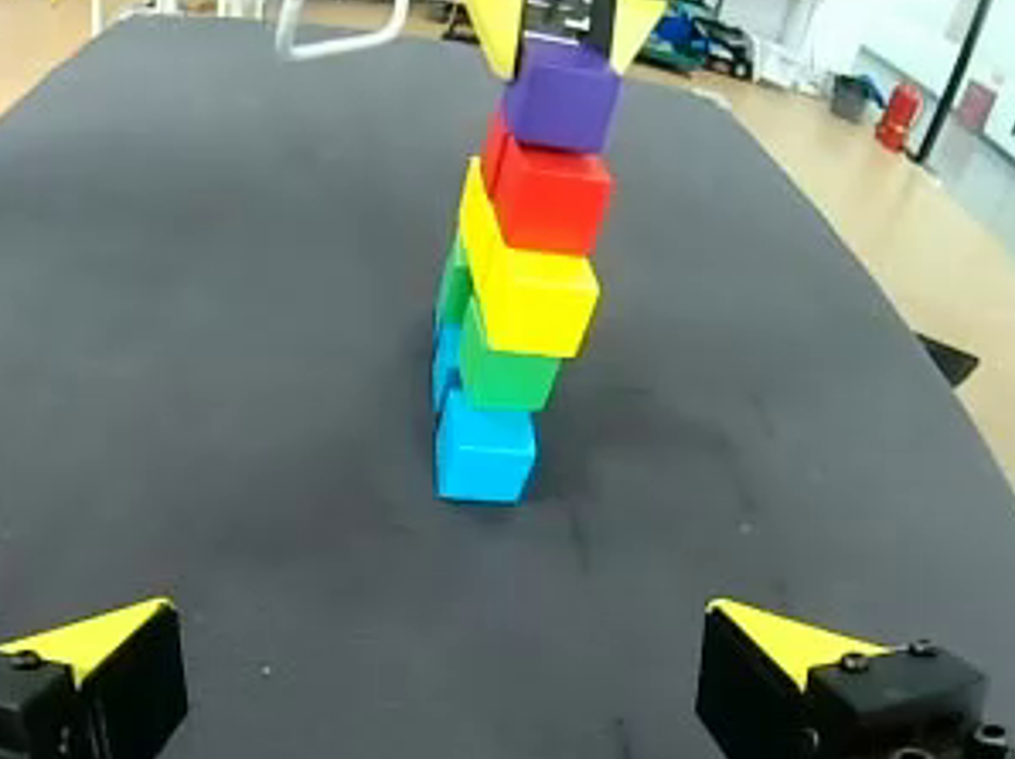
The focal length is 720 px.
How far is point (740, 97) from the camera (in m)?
3.715
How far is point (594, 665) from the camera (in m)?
0.223
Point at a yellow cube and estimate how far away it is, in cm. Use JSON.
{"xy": [533, 297], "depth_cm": 23.1}
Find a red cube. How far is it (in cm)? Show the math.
Position in the image: (550, 195)
Edge pixels: (529, 251), (554, 152)
Span in pixels = sqrt((554 - 529)^2 + (251 - 152)^2) = 102 px
True span ≈ 3.4 cm
Distance from the camera = focal length * true span / span in pixels = 720 * 3.4 / 102 = 24.0 cm
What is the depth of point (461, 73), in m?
0.643
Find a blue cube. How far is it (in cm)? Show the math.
Position in the image: (488, 450)
Edge pixels: (437, 440), (535, 452)
Span in pixels = sqrt((535 - 437)^2 + (452 - 440)^2) = 99 px
True span ≈ 3.5 cm
Distance from the camera = focal length * true span / span in pixels = 720 * 3.5 / 99 = 25.5 cm
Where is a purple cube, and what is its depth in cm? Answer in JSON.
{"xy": [563, 97], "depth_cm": 22.2}
